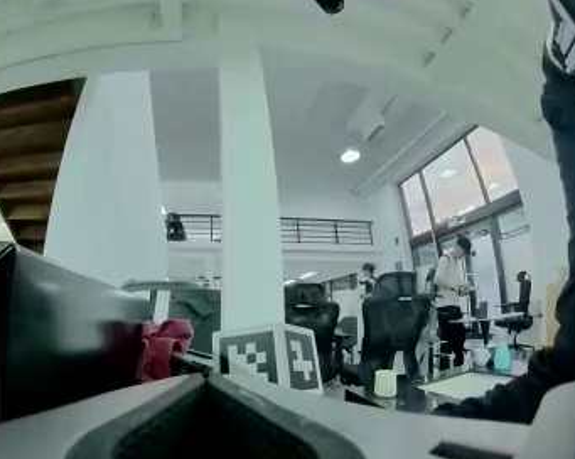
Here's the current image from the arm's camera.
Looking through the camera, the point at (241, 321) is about 85.7 centimeters away.
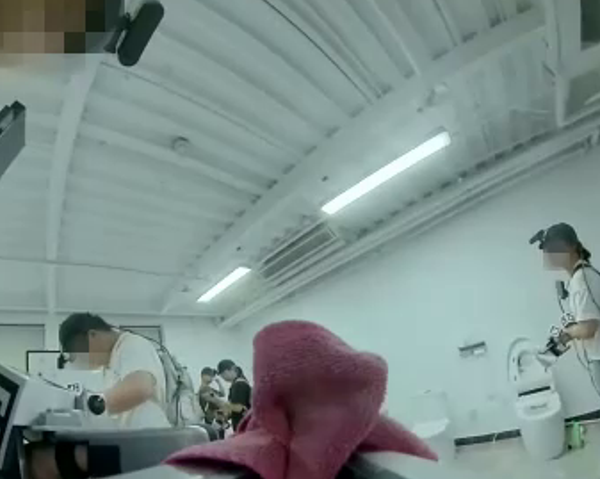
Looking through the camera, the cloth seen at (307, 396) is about 8.3 centimeters away.
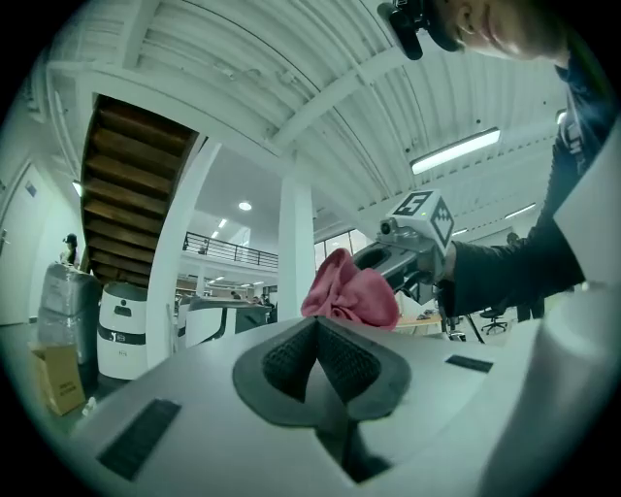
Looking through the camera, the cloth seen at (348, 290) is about 15.5 centimeters away.
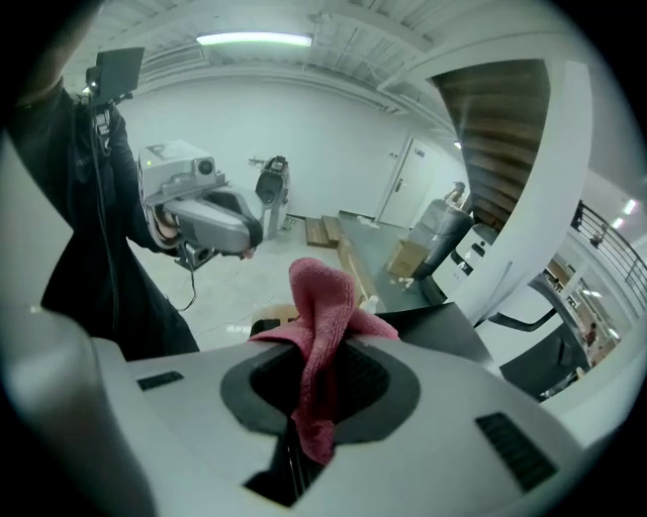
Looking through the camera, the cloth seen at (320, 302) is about 9.6 centimeters away.
